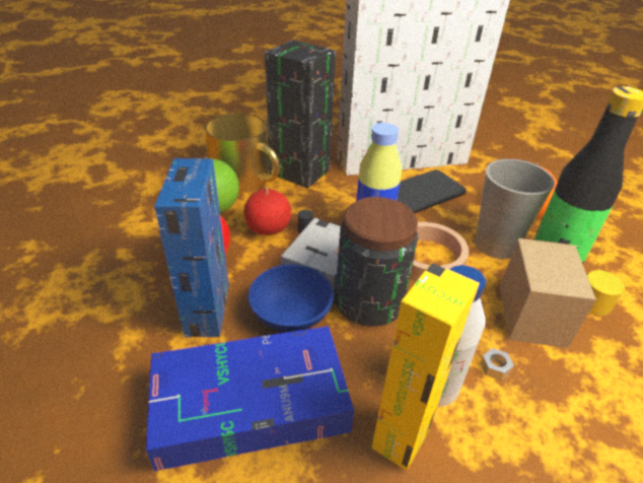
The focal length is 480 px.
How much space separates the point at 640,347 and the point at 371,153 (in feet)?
1.166

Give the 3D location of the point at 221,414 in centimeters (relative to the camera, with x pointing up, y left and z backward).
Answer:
(-14.3, 8.2, -39.6)

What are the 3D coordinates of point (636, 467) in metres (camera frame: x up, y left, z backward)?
(-0.193, -0.270, -0.412)

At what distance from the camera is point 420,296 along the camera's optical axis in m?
0.301

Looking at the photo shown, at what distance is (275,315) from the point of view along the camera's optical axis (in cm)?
52.5

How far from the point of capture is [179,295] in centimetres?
46.2

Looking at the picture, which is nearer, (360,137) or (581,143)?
(360,137)

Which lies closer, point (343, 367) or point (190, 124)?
point (343, 367)

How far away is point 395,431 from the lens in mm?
381

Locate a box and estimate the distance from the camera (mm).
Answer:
(545, 293), 465 mm

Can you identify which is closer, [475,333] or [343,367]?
[475,333]

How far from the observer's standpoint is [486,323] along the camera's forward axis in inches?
20.92

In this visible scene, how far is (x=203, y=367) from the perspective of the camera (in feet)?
1.413

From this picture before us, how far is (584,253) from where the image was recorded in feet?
1.781

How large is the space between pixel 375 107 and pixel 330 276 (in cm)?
28.7

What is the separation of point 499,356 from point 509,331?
0.043 meters

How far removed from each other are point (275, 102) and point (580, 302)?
17.77 inches

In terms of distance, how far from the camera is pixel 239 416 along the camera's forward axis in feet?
1.298
